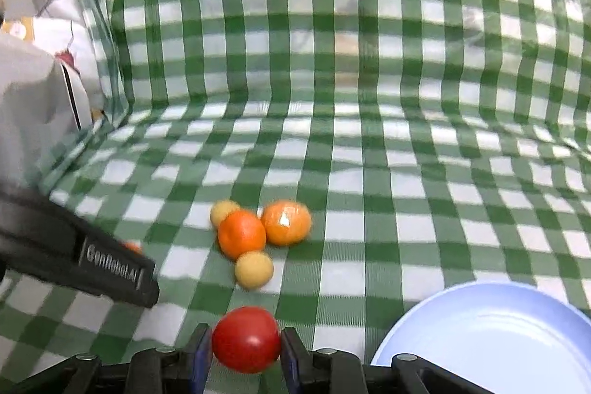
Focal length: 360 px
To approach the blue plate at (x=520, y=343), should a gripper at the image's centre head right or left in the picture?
right
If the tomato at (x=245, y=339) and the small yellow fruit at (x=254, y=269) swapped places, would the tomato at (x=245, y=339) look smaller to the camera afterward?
yes
